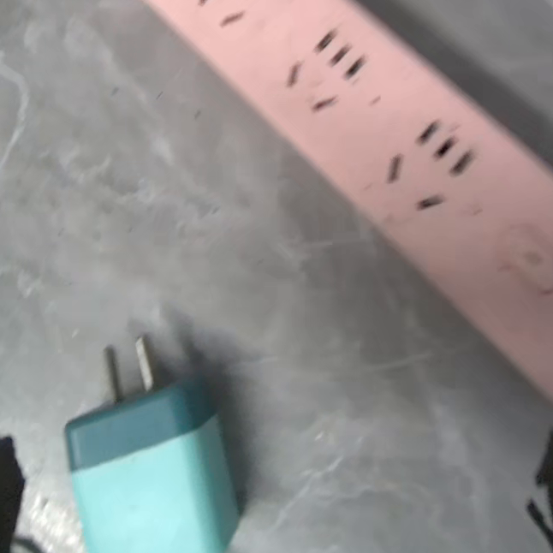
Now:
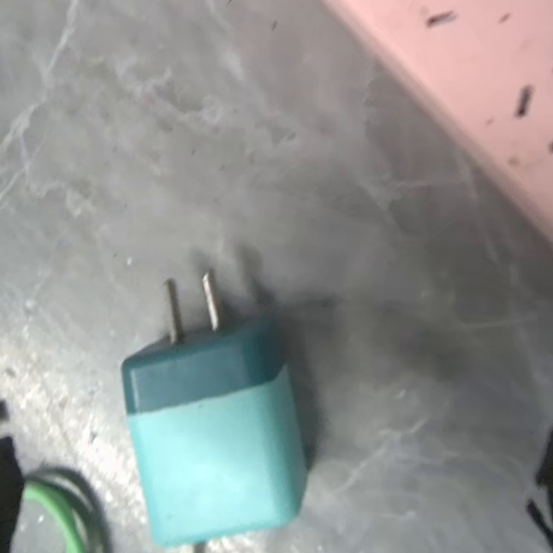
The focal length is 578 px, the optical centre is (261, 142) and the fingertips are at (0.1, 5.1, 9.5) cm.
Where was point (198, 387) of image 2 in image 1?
[132, 440]
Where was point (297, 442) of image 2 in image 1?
[227, 487]
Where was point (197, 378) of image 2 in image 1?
[131, 432]
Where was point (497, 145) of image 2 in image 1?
[375, 206]
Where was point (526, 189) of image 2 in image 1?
[401, 242]
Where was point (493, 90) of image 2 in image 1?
[369, 160]
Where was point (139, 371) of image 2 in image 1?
[80, 430]
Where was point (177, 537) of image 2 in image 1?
out of view
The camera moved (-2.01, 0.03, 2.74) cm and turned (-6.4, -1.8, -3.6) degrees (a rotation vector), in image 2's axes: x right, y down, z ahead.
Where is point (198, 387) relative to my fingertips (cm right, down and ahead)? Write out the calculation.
In image 1: (132, 440)
Lens distortion: small
With the camera's turn undone = (132, 440) rotated by (6.4, 1.8, 3.6) degrees = (141, 353)
Parallax in x = 141 - 198 = -57 px
Pixels from centre = 141 - 261 = -120 px
Depth = (focal length * move right - pixels from centre * move ahead) / parallax = (578 * (-2.01) - (-120) * 2.74) / (-57) = (-1161.78 - (-328.8)) / (-57) = -832.98 / (-57) = 14.6 cm
Right of the camera ~ -1.6 cm
Down from the camera ~ 5.8 cm
Offset = (right, down, depth) - fingertips = (-1.6, 5.8, 14.6) - (0.1, 5.1, 9.5) = (-1.7, 0.7, 5.1) cm
If I closed now, would that point be between the fingertips? no
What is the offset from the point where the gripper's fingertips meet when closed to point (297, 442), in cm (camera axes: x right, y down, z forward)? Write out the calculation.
In image 1: (227, 487)
Lens distortion: small
With the camera's turn undone = (227, 487) rotated by (6.4, 1.8, 3.6) degrees = (228, 402)
Parallax in x = 228 - 297 = -69 px
Pixels from centre = 228 - 261 = -33 px
Depth = (focal length * move right - pixels from centre * move ahead) / parallax = (578 * (-2.01) - (-33) * 2.74) / (-69) = (-1161.78 - (-90.42)) / (-69) = -1071.36 / (-69) = 15.5 cm
Right of the camera ~ 1.0 cm
Down from the camera ~ 7.5 cm
Offset = (right, down, depth) - fingertips = (1.0, 7.5, 15.5) - (0.1, 5.1, 9.5) = (0.9, 2.4, 6.0) cm
If I closed now, would that point be between the fingertips? no
